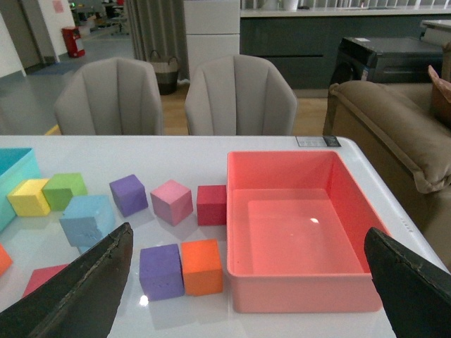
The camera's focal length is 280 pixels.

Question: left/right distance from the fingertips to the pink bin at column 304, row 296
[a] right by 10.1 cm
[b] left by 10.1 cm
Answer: a

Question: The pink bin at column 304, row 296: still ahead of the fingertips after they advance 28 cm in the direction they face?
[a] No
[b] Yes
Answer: a

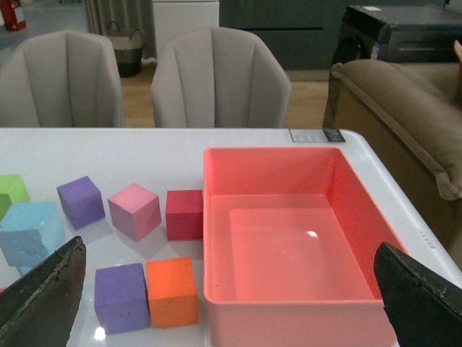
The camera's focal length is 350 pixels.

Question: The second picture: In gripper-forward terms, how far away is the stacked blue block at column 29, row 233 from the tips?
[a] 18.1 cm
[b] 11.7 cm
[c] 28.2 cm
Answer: c

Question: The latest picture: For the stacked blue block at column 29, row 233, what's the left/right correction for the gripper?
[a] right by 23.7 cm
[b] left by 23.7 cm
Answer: b

